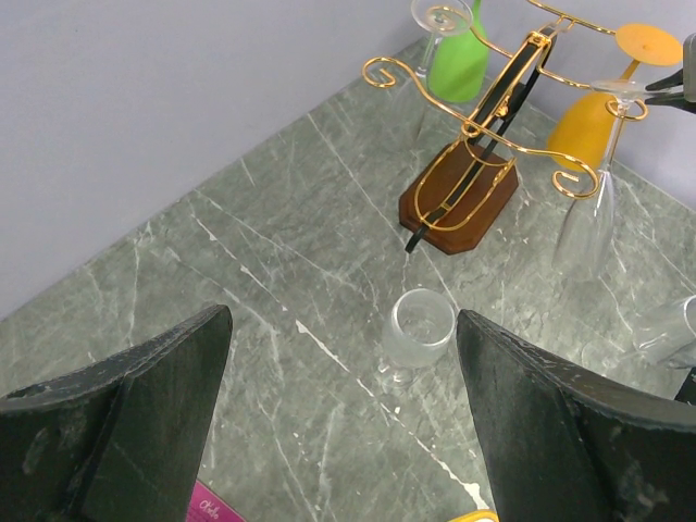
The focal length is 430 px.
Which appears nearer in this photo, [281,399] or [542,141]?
[281,399]

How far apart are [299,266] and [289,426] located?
0.716ft

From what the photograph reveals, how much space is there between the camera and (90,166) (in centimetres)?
51.1

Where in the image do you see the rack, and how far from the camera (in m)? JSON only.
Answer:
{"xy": [479, 163], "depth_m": 0.667}

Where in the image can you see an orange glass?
[587,115]

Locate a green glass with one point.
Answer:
(457, 60)

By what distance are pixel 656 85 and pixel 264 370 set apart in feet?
1.69

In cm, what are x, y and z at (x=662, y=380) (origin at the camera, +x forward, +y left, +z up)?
(57.1, -42.8, -15.8)

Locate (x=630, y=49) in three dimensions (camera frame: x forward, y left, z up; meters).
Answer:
(0.470, -0.316, 0.239)

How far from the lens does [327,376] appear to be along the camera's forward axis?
54.9 centimetres

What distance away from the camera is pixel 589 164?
0.59 m

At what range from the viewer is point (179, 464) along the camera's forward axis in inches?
4.22

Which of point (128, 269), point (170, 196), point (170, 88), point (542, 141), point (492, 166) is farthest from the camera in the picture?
point (542, 141)

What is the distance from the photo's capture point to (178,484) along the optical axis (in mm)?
107

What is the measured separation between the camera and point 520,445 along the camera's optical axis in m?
0.10

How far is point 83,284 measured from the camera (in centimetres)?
58.7

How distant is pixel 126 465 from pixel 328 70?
741 millimetres

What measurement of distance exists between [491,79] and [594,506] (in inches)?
35.14

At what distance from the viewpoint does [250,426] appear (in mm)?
517

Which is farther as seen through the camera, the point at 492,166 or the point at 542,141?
the point at 542,141
